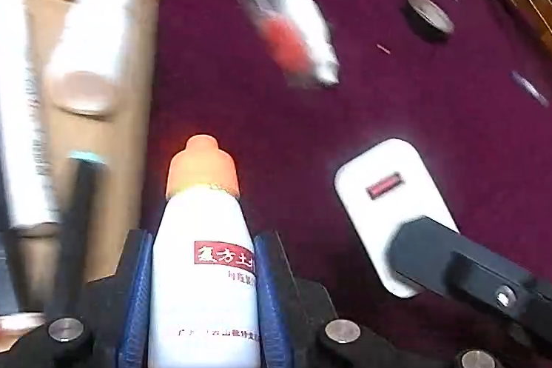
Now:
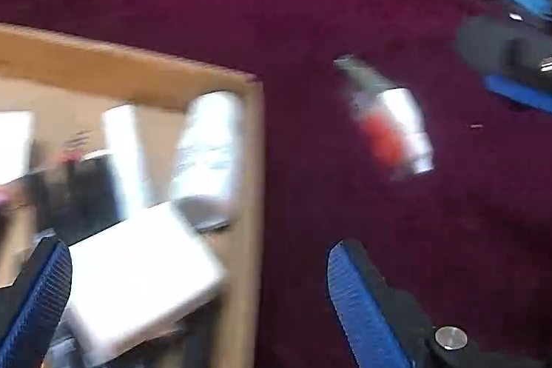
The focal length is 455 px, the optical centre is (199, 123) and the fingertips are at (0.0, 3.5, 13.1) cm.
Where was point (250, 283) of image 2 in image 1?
[131, 179]
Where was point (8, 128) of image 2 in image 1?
out of view
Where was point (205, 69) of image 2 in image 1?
out of view
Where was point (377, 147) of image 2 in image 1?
[277, 52]
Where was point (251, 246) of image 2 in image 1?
[135, 140]
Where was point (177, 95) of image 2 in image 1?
out of view
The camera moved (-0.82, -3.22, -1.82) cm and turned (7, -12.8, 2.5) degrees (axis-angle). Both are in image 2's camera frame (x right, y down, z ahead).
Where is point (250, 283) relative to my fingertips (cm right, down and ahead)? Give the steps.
In image 1: (131, 179)
Lens distortion: too large to triangulate
Estimated depth: about 18.5 cm
Right of the camera: about 2.2 cm
Down from the camera: about 6.8 cm
From the fingertips = (right, down, depth) - fingertips = (2.2, 6.8, 18.5) - (0.0, 3.5, 13.1) = (2.2, 3.3, 5.4) cm
Between the fingers? no
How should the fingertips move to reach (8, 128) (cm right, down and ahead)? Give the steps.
In image 1: out of view, so can't triangulate
Estimated depth: about 23.5 cm
Right of the camera: about -10.5 cm
Down from the camera: about 0.2 cm
From the fingertips = (right, down, depth) - fingertips = (-10.5, 0.2, 23.5) - (0.0, 3.5, 13.1) = (-10.5, -3.3, 10.4) cm
Between the fingers? no
